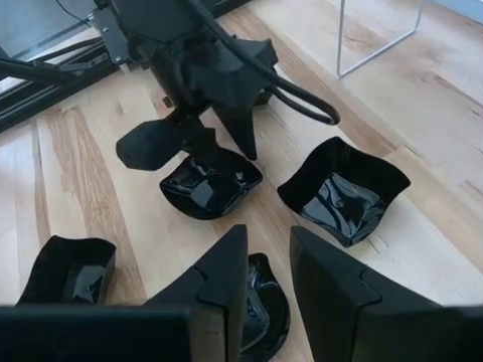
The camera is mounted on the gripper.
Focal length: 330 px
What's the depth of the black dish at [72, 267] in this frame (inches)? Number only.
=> 12.9
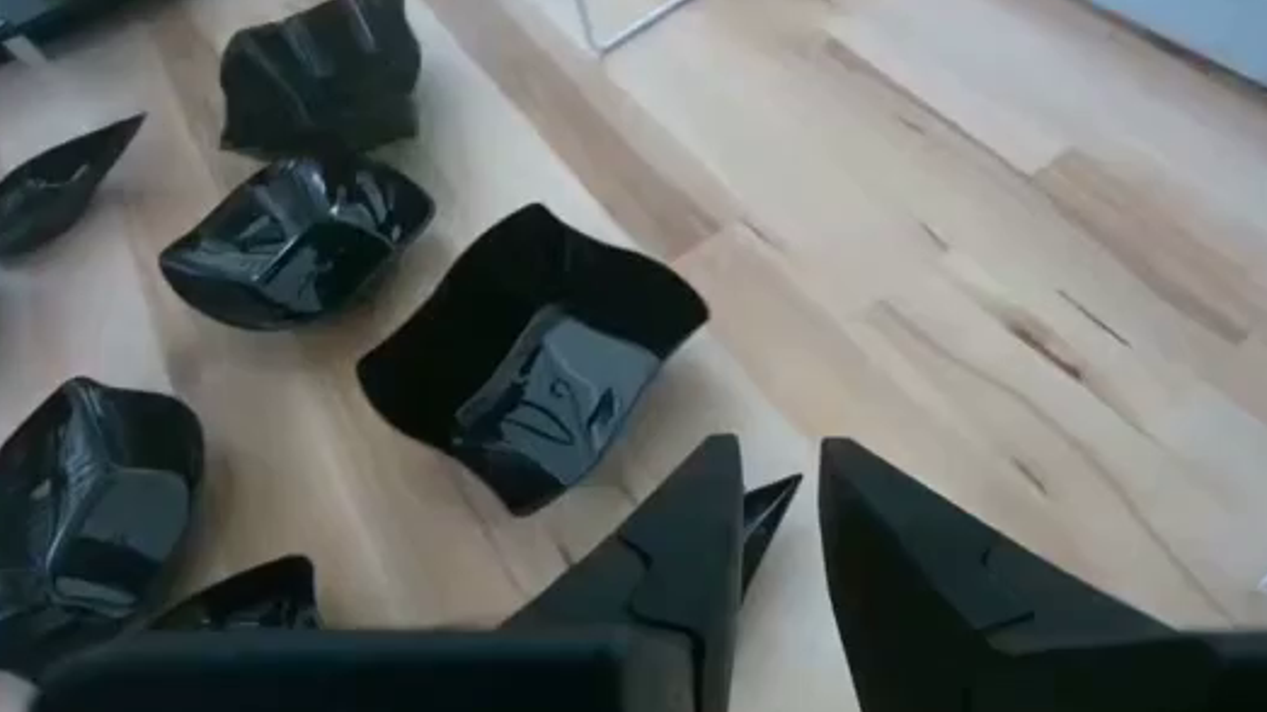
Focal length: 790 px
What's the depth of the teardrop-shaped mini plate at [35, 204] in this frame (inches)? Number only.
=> 13.2
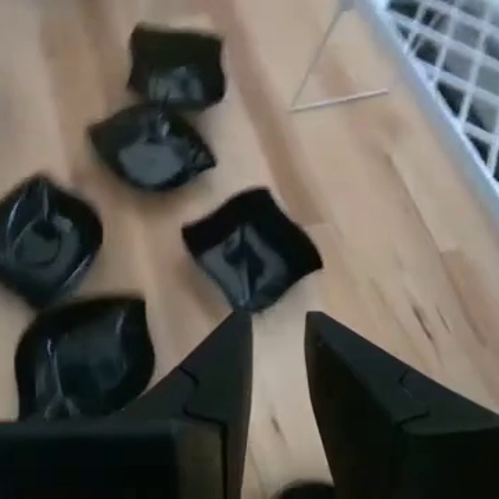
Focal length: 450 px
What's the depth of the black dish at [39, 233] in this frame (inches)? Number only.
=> 12.6
